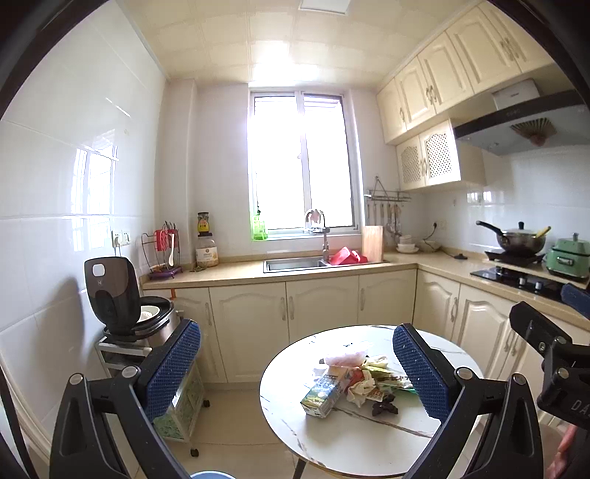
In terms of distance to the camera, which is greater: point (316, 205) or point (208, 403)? Point (316, 205).
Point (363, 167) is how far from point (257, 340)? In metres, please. 1.70 m
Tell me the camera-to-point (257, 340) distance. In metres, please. It's 1.41 m away.
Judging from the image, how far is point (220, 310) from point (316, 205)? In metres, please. ~1.24 m
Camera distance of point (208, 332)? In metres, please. That's 1.36 m.
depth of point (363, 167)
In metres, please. 1.97 m.
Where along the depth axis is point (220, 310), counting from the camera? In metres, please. 1.35 m or so.
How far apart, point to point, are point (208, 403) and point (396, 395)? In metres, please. I'd say 1.28 m.
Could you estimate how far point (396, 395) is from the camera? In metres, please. 0.39 m.
